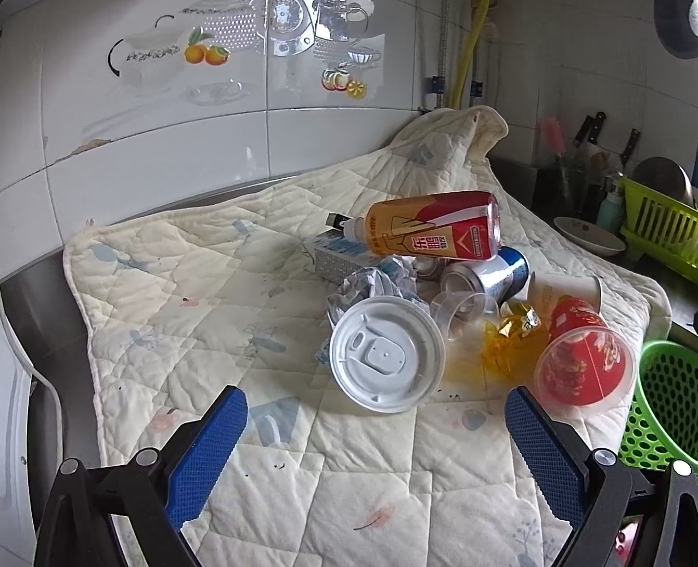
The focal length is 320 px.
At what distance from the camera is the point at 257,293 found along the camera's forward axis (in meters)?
0.389

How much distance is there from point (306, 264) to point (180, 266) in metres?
0.178

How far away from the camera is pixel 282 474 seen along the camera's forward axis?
0.190m

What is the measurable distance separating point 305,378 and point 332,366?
0.148ft

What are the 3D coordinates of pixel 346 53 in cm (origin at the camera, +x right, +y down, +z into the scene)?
(-1.3, -39.8, 45.0)

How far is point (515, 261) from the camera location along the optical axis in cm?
33.8

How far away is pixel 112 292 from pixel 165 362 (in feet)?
0.482

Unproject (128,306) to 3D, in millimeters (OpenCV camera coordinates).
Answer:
(-288, 26, 346)

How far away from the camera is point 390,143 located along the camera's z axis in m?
0.598

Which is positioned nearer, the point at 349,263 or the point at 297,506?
the point at 297,506

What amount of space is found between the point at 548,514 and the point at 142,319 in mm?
459

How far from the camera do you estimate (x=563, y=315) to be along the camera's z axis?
0.825 feet

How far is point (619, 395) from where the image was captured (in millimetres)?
195

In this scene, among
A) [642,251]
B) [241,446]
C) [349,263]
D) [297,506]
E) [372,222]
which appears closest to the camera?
[297,506]

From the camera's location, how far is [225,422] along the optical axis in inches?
3.62

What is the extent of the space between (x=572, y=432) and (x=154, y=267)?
0.439 metres

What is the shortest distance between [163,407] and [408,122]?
2.124ft

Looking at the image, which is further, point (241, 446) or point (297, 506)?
point (241, 446)

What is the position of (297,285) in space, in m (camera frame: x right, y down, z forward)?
(-0.066, 0.002, 0.408)

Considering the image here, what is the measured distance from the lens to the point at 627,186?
0.477 m

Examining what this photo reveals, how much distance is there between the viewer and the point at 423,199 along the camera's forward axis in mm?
328

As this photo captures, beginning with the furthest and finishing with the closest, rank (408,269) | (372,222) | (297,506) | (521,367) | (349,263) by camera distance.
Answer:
(349,263)
(372,222)
(408,269)
(521,367)
(297,506)

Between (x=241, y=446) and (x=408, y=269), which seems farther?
(x=408, y=269)
